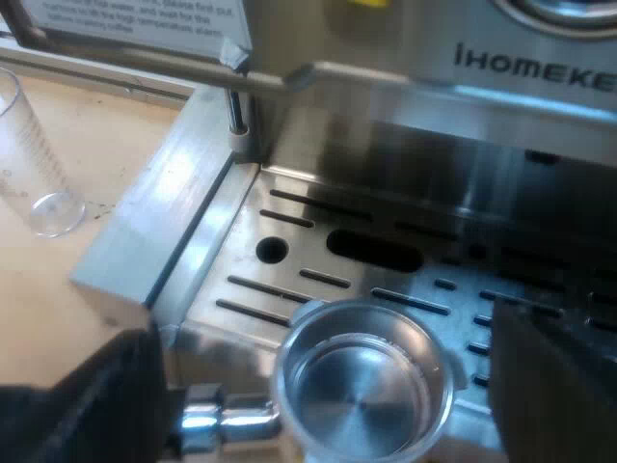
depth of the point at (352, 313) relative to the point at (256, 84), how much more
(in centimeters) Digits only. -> 6.4
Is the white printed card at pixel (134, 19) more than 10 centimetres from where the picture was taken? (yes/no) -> yes
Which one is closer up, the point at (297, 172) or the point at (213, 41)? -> point at (213, 41)
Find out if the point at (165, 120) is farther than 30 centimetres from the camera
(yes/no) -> yes
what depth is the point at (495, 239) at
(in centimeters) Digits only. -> 33.2
